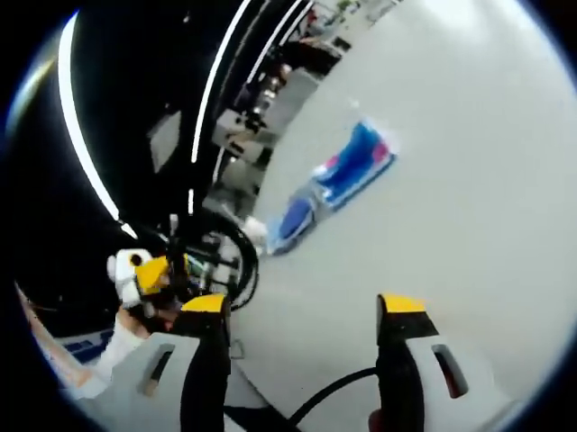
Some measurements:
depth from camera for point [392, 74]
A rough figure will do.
Roughly 26 cm.

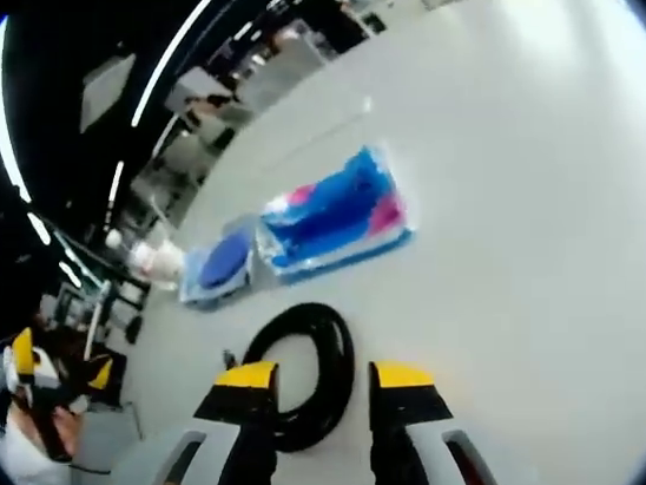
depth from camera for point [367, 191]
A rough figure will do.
Roughly 18 cm.

